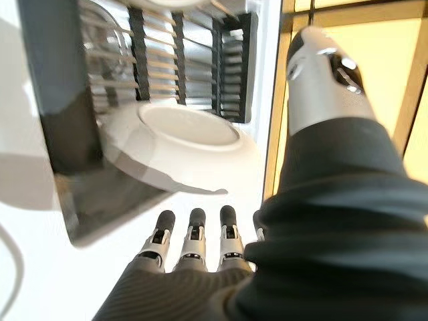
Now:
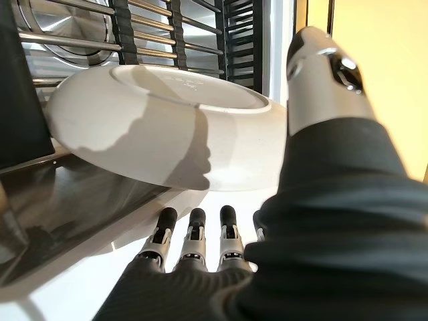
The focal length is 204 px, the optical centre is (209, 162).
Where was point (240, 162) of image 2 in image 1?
[209, 182]
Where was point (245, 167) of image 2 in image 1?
[212, 185]
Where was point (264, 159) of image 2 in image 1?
[224, 181]
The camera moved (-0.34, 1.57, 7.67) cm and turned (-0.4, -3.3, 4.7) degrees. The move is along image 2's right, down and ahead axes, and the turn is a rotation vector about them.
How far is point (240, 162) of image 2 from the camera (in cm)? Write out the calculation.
Match in image 1: (209, 182)
Lens distortion: small
Without the rotation = (209, 182) rotated by (0.4, 3.3, -4.7) degrees = (222, 180)
Parallax in x = 222 − 240 = -18 px
Pixels from centre = 222 − 209 = 13 px
Depth = (focal length × move right − pixels from centre × move ahead) / parallax = (204 × (-0.34) − 13 × 7.67) / (-18) = (-69.36 − 99.71) / (-18) = -169.07 / (-18) = 9.4 cm
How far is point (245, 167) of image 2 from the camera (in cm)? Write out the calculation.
Match in image 1: (212, 185)
Lens distortion: small
Without the rotation = (212, 185) rotated by (0.4, 3.3, -4.7) degrees = (226, 183)
Parallax in x = 226 − 245 = -19 px
Pixels from centre = 226 − 209 = 17 px
Depth = (focal length × move right − pixels from centre × move ahead) / parallax = (204 × (-0.34) − 17 × 7.67) / (-19) = (-69.36 − 130.39) / (-19) = -199.75 / (-19) = 10.5 cm
